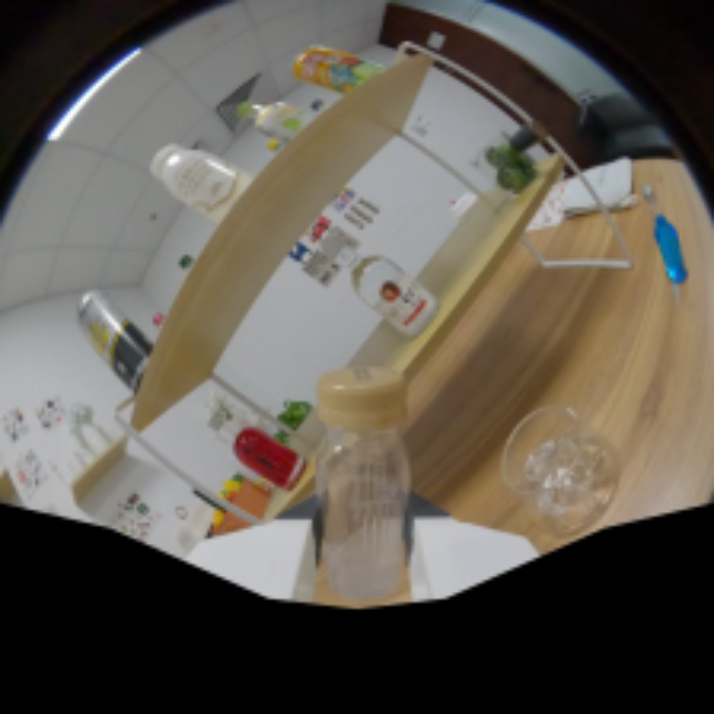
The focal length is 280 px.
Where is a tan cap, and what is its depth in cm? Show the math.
Location: (364, 400)
Endpoints: (317, 398), (406, 398)
Size in the image = 406 - 317 = 89 px
Actual size ≈ 2.9 cm
Distance from the camera = focal length * actual size / size in the image = 280 * 2.9 / 89 = 9.1 cm
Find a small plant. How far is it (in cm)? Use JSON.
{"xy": [514, 160], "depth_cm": 16.9}
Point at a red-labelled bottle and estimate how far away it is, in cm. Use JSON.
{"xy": [393, 294], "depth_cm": 19.8}
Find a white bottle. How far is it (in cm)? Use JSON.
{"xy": [199, 176], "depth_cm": 16.4}
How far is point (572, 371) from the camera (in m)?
0.23
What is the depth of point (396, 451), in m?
0.09
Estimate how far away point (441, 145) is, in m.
1.71
